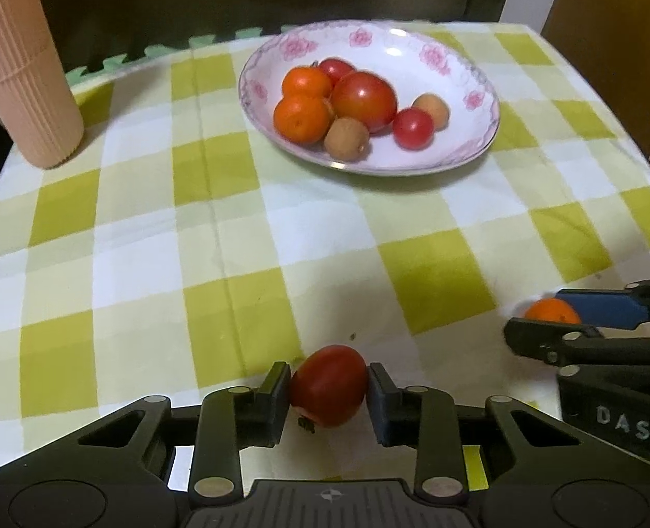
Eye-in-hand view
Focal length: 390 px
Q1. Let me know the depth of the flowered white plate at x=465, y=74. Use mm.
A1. Roughly 268 mm from the viewpoint.

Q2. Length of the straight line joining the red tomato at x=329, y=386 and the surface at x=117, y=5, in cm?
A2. Straight line: 37.8 cm.

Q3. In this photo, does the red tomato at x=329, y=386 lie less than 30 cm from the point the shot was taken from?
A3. yes

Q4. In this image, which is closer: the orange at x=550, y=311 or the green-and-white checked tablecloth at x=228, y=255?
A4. The orange is nearer.

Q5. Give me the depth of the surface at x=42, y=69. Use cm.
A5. Close to 17.9 cm.

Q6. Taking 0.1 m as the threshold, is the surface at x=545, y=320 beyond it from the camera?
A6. yes

